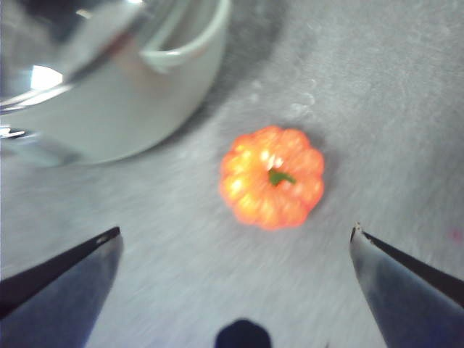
Q1. how far the orange pumpkin seen at column 271, row 185 from the lid seen at column 52, row 38
A1. 10.9 inches

Q2. Does the orange pumpkin have a width larger than 1 inch? Write 1 for yes and 0 for no.
A2. 1

